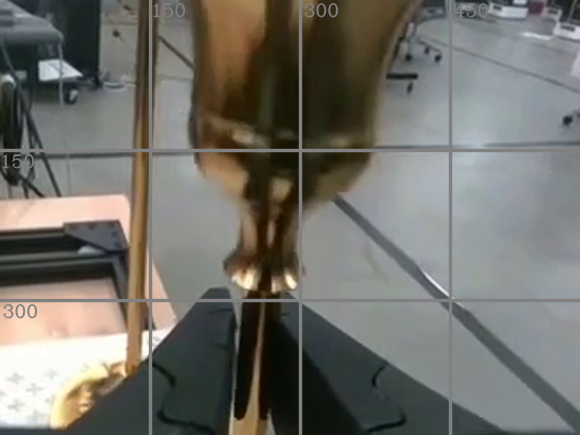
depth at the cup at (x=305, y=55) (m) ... 0.079
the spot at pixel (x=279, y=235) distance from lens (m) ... 0.092
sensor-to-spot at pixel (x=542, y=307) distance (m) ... 2.320
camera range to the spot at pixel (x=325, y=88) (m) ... 0.082
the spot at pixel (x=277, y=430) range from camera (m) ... 0.093
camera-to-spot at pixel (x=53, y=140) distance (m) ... 2.846
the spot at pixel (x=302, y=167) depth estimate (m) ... 0.086
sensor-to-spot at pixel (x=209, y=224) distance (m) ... 2.409
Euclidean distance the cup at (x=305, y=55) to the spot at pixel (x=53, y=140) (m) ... 3.056
